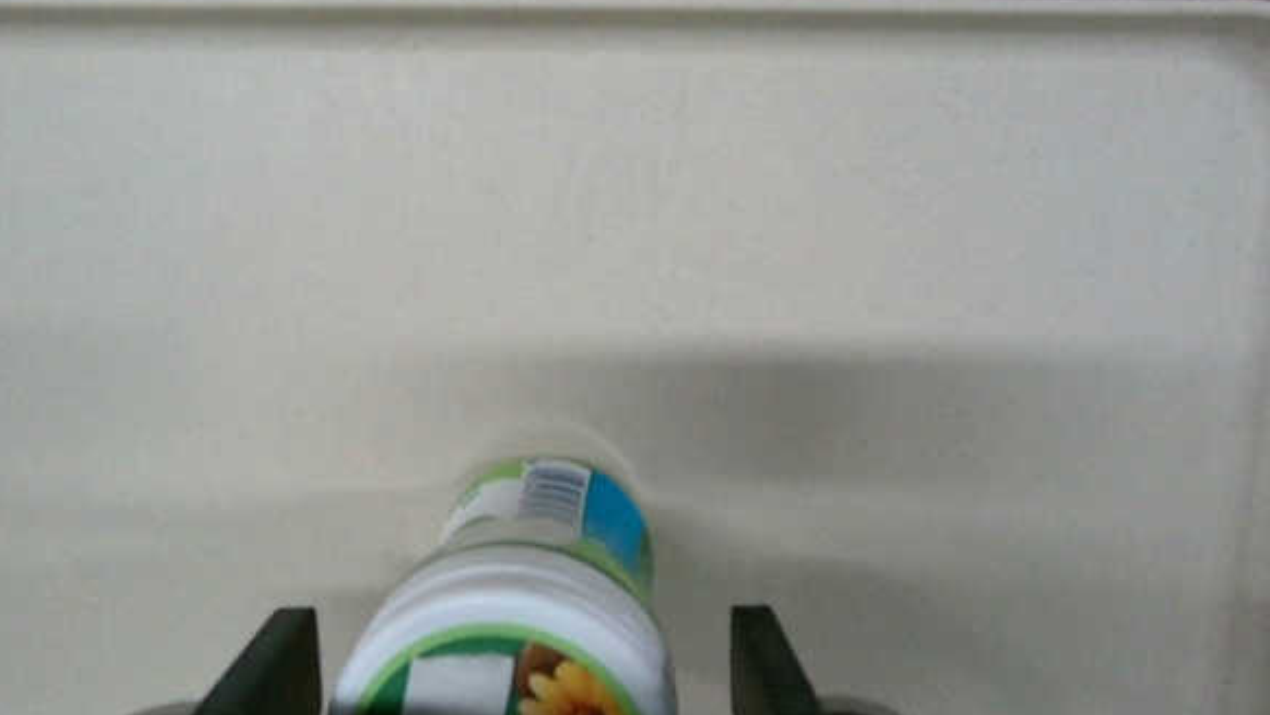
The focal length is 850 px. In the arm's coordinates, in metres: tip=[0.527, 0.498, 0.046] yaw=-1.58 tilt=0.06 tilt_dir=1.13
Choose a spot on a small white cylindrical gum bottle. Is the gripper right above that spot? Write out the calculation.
Small white cylindrical gum bottle: pixel (510, 687)
Where the gripper would land: (527, 625)
Error right in the image: about 0.002 m
Error up in the image: about 0.006 m, ignoring height (the point only appears below the landing spot because of the viewpoint)
Image right, in the arm's axes = (cos(yaw), sin(yaw)) = (cos(-1.58), sin(-1.58)) = (-0.009, -1.000)
Image up, in the arm's axes = (-sin(yaw), cos(yaw)) = (1.000, -0.009)
Move = error right * image right + error up * image up = 0.002 * (-0.009, -1.000) + 0.006 * (1.000, -0.009) = (0.006, -0.002) m
New position = tip + move = (0.527, 0.498) + (0.006, -0.002) = (0.533, 0.496) m
Length of the move = sqrt(0.006^2 + (-0.002)^2) = 0.006 m
Lined up (within 0.02 m)? 0.006 < 0.02, so yes
